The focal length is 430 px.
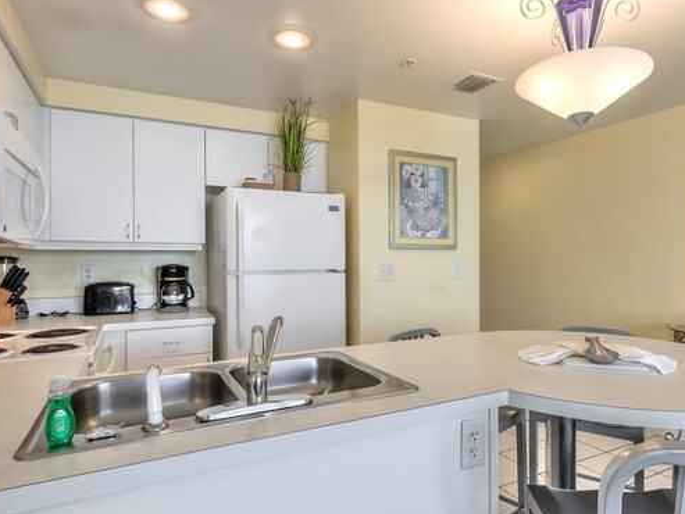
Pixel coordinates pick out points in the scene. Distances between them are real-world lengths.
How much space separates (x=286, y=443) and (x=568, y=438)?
107 cm

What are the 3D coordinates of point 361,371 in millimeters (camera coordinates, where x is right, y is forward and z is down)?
(63, 1333, 358)

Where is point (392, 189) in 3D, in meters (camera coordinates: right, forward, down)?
(0.35, 2.91, -0.46)

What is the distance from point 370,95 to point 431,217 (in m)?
0.94

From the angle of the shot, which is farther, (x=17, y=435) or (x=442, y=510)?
(x=442, y=510)

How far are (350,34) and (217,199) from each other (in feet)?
4.43

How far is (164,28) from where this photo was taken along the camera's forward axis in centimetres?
201

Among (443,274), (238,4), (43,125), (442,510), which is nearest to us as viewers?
(442,510)

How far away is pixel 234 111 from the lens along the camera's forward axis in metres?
2.98

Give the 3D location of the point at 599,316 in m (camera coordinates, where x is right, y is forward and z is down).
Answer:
(2.07, 3.34, 0.47)

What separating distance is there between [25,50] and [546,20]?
2.39 m

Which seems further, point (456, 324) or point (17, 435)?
point (456, 324)

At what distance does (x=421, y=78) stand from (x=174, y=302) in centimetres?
211

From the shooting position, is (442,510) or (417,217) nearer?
(442,510)

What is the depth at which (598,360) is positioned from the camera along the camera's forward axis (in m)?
1.31

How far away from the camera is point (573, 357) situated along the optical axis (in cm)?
139

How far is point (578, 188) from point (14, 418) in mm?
3833

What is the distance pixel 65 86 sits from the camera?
2616mm

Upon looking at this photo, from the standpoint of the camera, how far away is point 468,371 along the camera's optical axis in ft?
4.21

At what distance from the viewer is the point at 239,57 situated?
2.28 m

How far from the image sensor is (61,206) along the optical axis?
264cm

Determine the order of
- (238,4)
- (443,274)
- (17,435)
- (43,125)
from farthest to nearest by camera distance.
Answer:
(443,274)
(43,125)
(238,4)
(17,435)

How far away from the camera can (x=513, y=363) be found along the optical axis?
1.38 metres
